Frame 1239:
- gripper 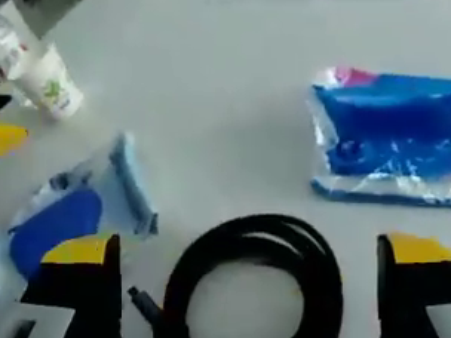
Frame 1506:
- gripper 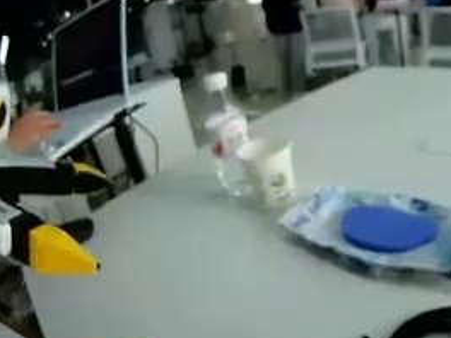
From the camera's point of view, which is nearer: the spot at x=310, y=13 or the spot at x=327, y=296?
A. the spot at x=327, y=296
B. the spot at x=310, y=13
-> A. the spot at x=327, y=296
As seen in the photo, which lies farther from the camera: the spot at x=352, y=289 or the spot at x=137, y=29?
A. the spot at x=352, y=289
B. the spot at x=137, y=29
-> B. the spot at x=137, y=29
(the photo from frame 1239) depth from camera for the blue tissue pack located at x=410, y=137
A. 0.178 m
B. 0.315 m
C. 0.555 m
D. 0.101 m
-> A. 0.178 m
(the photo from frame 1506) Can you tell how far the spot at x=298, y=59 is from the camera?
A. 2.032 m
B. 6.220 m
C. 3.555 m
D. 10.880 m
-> C. 3.555 m
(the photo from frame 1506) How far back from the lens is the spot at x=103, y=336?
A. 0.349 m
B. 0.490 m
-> A. 0.349 m
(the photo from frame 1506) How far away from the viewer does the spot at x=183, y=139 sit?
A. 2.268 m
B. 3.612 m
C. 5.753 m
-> A. 2.268 m
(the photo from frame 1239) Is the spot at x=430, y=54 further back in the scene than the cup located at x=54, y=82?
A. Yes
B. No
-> B. No
